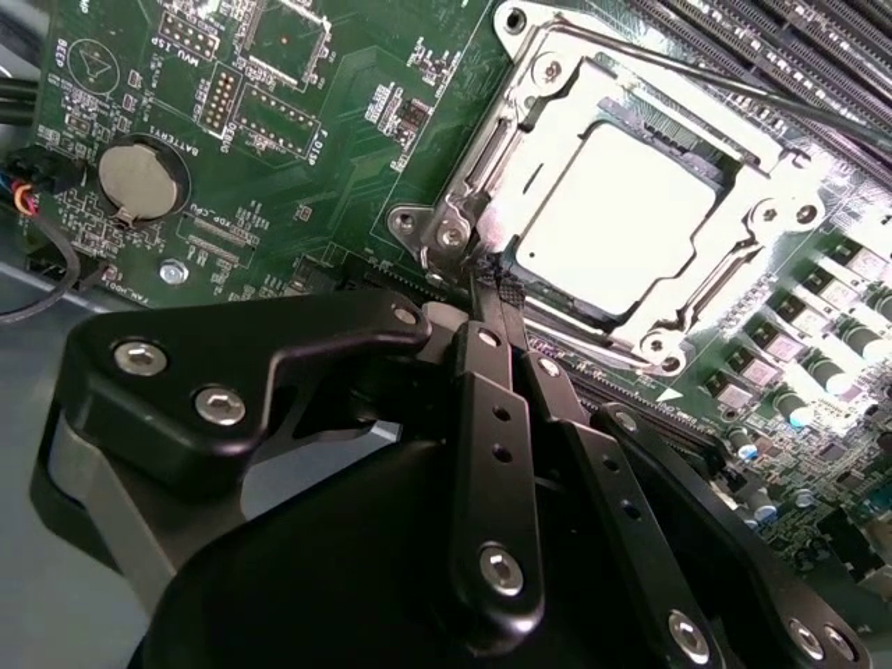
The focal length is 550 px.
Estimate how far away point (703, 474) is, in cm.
18.6
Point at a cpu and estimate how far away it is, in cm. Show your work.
Pixel: (623, 208)
Edge pixels: (575, 296), (662, 155)
Size in the image = √((662 − 575)² + (296 − 155)²) = 166 px
Real size ≈ 4.2 cm
Depth = focal length × real size ÷ size in the image = 550 × 4.2 ÷ 166 = 13.9 cm
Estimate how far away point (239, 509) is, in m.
0.071
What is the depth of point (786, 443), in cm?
19.0
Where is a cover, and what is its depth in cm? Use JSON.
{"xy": [560, 131], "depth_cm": 13.3}
